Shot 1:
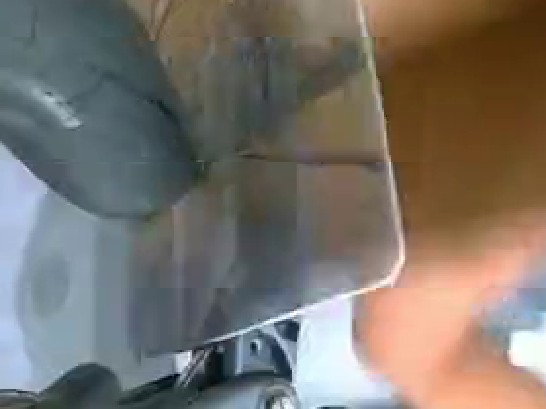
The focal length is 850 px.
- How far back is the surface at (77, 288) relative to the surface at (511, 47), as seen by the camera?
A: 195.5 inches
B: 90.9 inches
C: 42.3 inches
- C
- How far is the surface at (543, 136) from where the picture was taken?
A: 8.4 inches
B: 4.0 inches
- A
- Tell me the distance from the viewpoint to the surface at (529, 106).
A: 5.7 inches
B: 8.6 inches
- B
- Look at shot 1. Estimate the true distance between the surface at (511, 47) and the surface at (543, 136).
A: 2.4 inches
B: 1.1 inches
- B
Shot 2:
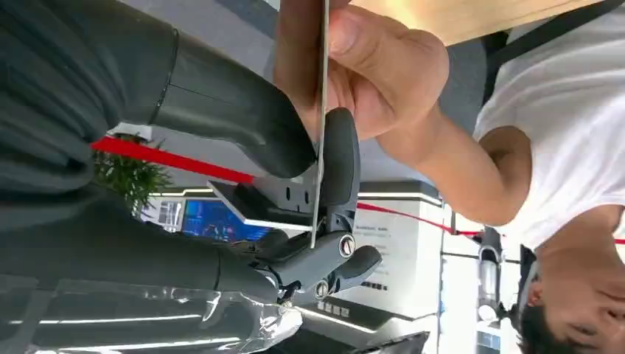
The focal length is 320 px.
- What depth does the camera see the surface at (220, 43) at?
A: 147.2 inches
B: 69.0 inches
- B
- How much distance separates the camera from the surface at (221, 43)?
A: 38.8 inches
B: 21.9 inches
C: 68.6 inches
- C
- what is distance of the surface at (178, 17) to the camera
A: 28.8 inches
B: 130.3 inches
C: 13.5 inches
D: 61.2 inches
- D
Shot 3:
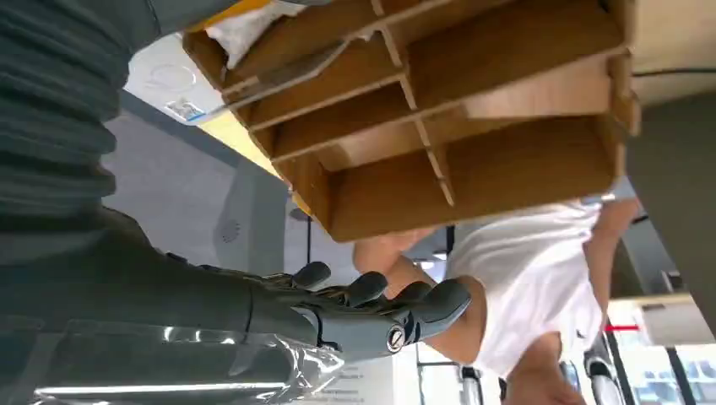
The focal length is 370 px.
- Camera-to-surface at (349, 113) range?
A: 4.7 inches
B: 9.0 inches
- B
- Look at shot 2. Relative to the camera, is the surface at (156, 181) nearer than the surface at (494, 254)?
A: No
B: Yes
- A
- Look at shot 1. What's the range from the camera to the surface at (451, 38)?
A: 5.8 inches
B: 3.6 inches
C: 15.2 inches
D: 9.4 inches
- D
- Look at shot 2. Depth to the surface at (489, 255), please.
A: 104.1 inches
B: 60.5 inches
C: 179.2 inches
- B
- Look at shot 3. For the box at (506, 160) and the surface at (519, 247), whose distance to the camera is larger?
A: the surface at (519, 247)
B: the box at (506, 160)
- A
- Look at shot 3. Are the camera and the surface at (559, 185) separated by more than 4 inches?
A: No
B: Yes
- B
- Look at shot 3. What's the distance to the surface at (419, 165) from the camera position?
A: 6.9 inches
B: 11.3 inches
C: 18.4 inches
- B
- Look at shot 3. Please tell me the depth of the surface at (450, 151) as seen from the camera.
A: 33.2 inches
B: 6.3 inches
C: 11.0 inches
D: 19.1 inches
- C
